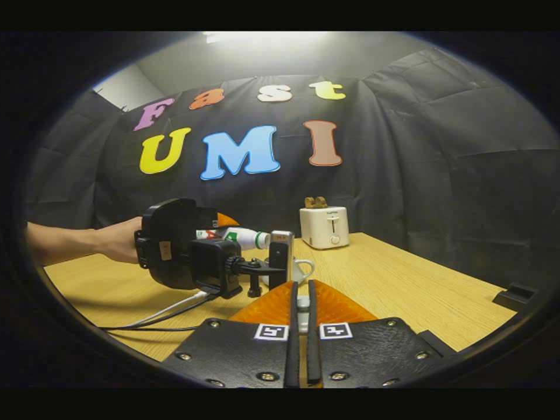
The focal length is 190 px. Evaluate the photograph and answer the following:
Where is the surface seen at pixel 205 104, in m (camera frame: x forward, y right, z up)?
(0.874, -0.451, 0.708)

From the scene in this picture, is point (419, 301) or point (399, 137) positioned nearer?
point (419, 301)

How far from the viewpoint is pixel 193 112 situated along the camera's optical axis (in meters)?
0.862

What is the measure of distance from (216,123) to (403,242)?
3.648 ft

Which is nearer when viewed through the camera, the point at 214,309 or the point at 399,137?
the point at 214,309

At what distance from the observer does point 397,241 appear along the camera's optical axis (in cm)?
69.3

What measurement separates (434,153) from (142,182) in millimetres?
1377

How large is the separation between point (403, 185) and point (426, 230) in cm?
24.4

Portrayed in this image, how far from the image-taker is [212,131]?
82.4 centimetres

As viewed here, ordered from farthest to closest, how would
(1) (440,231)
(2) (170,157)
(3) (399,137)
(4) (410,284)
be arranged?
(2) (170,157) > (3) (399,137) > (1) (440,231) > (4) (410,284)

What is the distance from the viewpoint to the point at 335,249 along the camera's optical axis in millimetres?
560

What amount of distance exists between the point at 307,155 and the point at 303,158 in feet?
0.092

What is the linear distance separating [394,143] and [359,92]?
1.534ft

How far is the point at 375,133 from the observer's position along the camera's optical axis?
76.3 centimetres

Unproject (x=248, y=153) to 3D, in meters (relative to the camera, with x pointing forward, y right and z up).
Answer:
(0.796, -0.143, 0.288)

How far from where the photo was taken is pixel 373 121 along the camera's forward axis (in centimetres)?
77.0

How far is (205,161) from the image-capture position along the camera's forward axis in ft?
2.608

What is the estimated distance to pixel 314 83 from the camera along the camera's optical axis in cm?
86.6

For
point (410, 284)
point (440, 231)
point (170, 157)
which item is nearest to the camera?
point (410, 284)

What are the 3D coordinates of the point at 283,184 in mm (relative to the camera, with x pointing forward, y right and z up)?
(797, 13, 128)

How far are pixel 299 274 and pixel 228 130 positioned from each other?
2.707 ft

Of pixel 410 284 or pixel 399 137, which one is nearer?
pixel 410 284

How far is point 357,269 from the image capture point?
353mm
